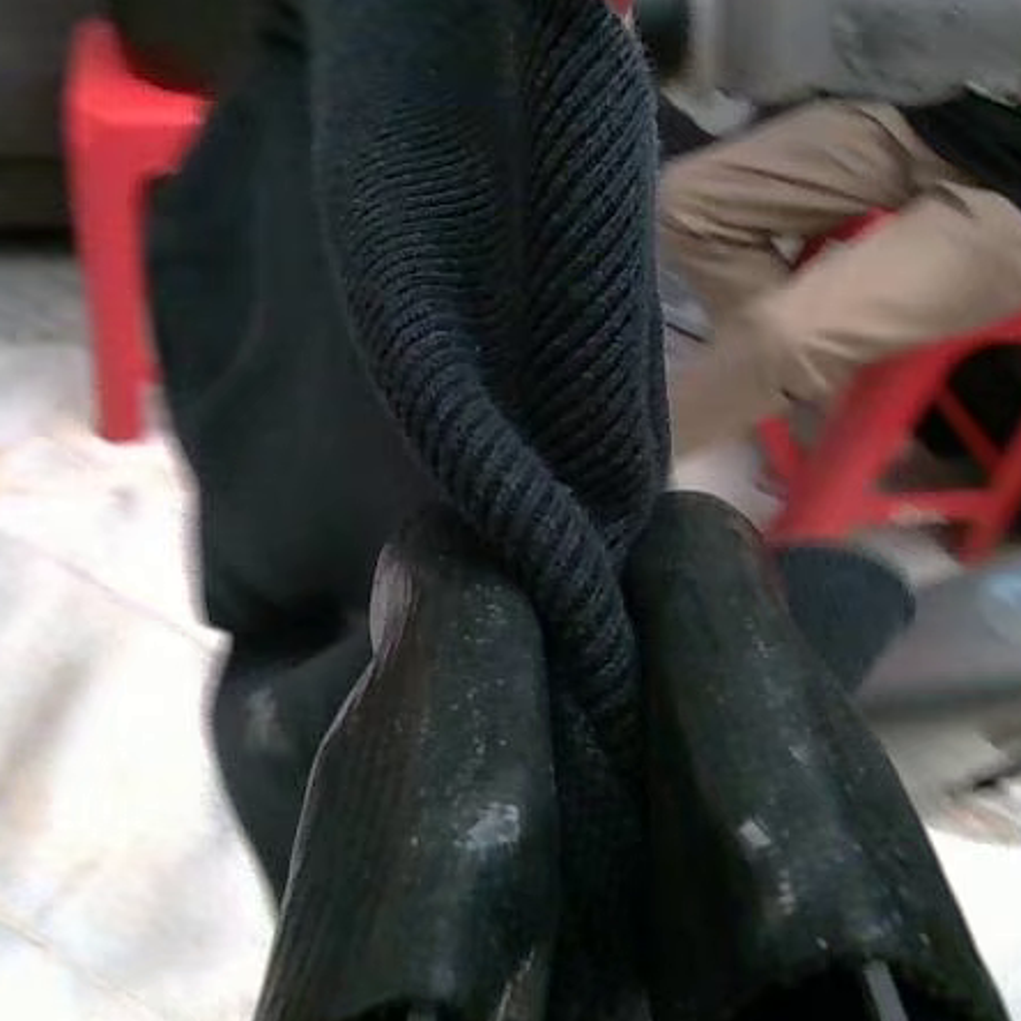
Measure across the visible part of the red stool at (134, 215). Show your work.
True size ≈ 42.0 cm
Edge pixels: (134, 77), (134, 438)
Size in the image = 438 - 77 = 361 px
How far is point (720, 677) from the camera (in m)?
0.062
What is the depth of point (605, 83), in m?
0.071
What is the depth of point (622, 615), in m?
0.070
